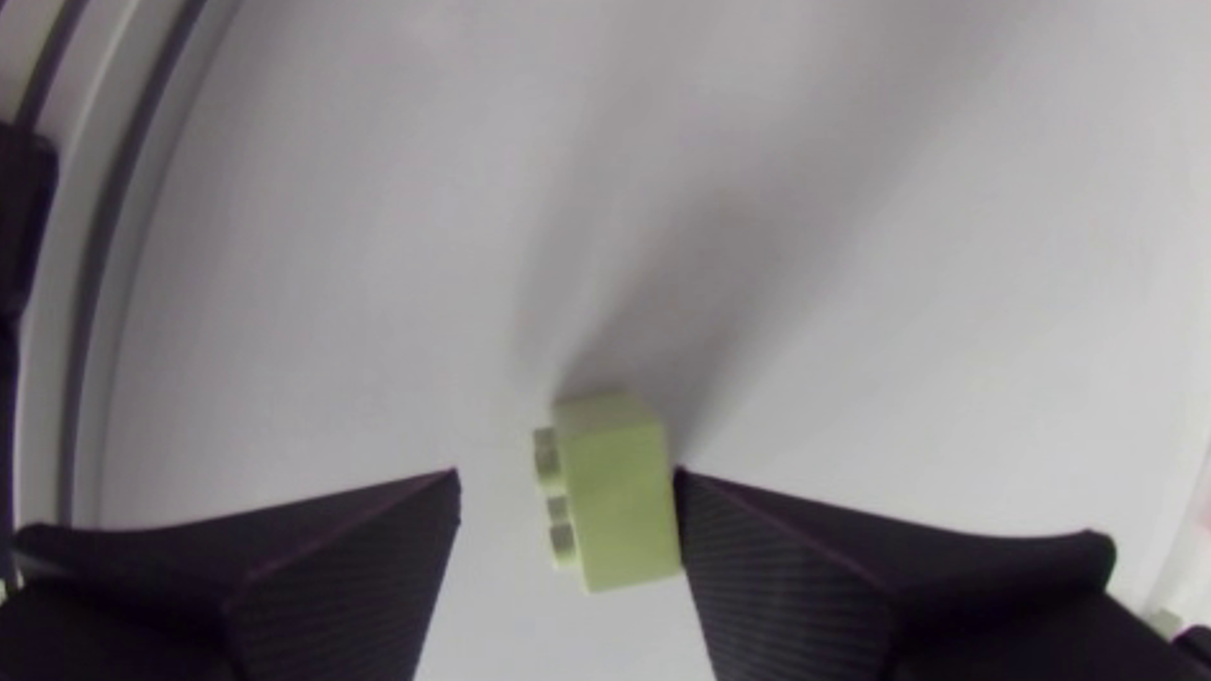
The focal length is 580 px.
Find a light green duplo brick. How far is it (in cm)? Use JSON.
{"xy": [610, 495], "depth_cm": 10.0}
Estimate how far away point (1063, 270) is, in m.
0.14
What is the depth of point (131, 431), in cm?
12.2
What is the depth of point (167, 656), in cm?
3.7
